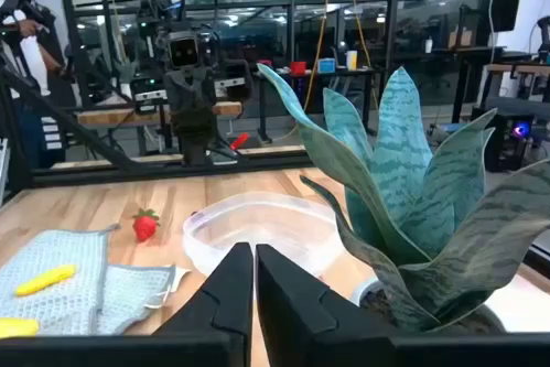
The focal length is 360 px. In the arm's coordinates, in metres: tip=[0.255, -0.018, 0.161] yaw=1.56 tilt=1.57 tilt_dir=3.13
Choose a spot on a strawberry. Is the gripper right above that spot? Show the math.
Strawberry: pixel (147, 224)
Where the gripper would land: below the picture
Offset right in the picture ≈ -0.129 m
Offset up in the picture ≈ 0.357 m
Picture right, in the arm's axes = (cos(yaw), sin(yaw)) = (cos(1.56), sin(1.56)) = (0.011, 1.000)
Picture up, in the arm's axes = (-sin(yaw), cos(yaw)) = (-1.000, 0.011)
Move = offset right × picture right + offset up × picture up = -0.129 × (0.011, 1.000) + 0.357 × (-1.000, 0.011) = (-0.358, -0.125) m
Target = tip + move = (0.255, -0.018) + (-0.358, -0.125) = (-0.103, -0.143) m
Distance to move = √((-0.358)² + (-0.125)²) = 0.379 m
Lined up (within 0.02 m)? 0.379 ≥ 0.02, so no
